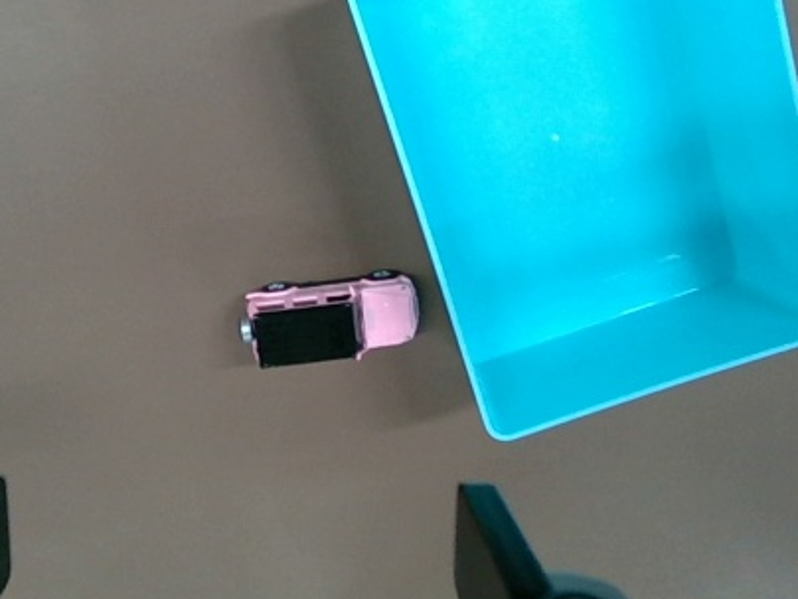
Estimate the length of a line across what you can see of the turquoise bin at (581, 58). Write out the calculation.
True span ≈ 24.9 cm
Edge pixels: (414, 200), (794, 78)
Apparent span = √((794 − 414)² + (200 − 78)²) = 399 px
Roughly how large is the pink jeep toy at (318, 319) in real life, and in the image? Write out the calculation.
True span ≈ 13.1 cm
Edge pixels: (241, 329), (417, 308)
Apparent span = √((417 − 241)² + (329 − 308)²) = 177 px
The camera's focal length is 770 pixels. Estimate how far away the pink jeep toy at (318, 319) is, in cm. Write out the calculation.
Distance from the camera = focal length × true span / apparent span = 770 × 13.1 / 177 = 57.0 cm
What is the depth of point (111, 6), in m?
0.54
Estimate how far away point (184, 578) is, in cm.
64.0
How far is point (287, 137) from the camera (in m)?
0.56
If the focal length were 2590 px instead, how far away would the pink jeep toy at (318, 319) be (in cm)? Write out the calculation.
Distance from the camera = focal length × true span / apparent span = 2590 × 13.1 / 177 = 191.7 cm
